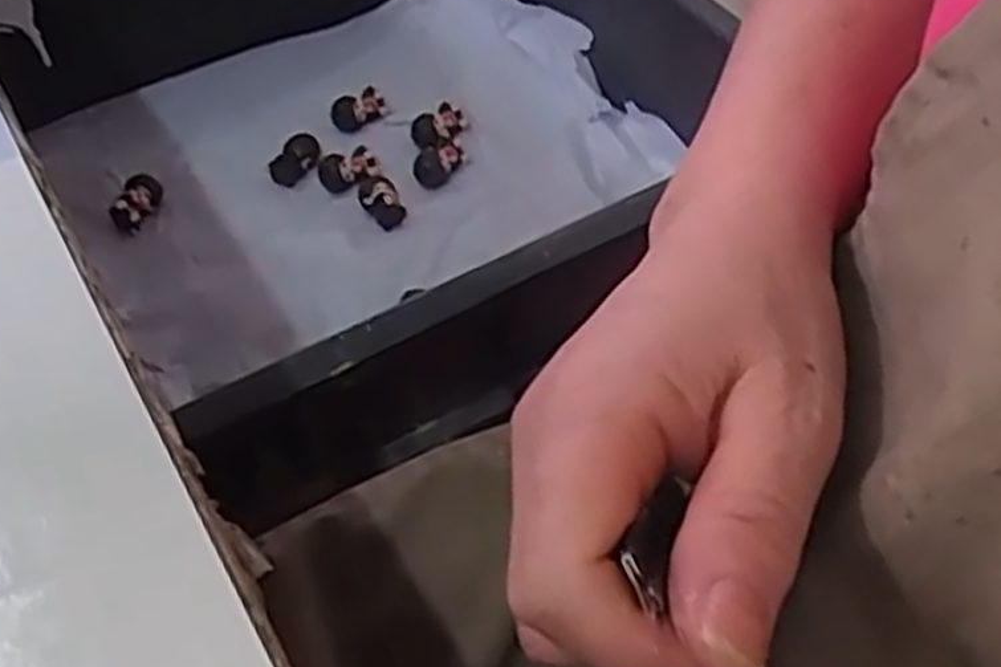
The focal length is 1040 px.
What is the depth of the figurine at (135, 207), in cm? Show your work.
Opposite edges: (157, 180), (114, 226)
Actual size: about 4.2 cm
Size in pixels = sqrt((157 - 114)^2 + (226 - 180)^2) = 63 px
Depth = focal length * actual size / size in pixels = 1040 * 4.2 / 63 = 69.3 cm
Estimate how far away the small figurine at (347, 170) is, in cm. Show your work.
Opposite edges: (319, 180), (375, 157)
Actual size: about 4.2 cm
Size in pixels = sqrt((375 - 319)^2 + (180 - 157)^2) = 61 px
Depth = focal length * actual size / size in pixels = 1040 * 4.2 / 61 = 71.6 cm
